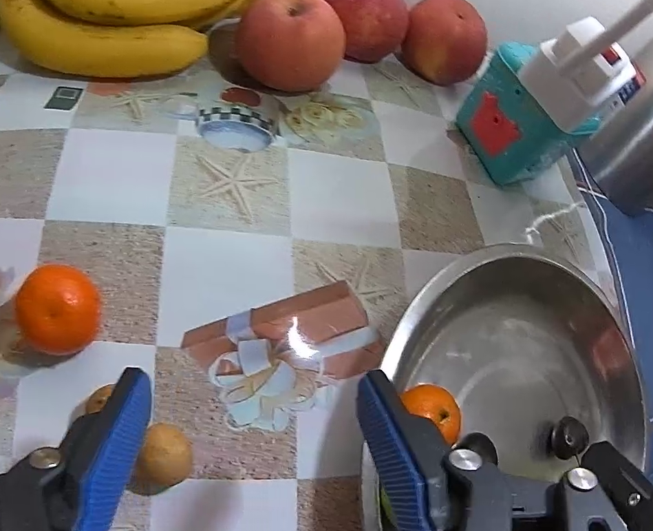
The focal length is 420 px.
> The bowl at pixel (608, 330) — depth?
25.1 cm
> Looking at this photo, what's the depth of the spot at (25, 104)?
20.6 cm
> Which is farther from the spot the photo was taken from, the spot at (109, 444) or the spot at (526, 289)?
the spot at (526, 289)
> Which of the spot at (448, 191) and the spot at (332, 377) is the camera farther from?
the spot at (448, 191)
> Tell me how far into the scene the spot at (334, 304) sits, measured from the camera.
22.1 cm
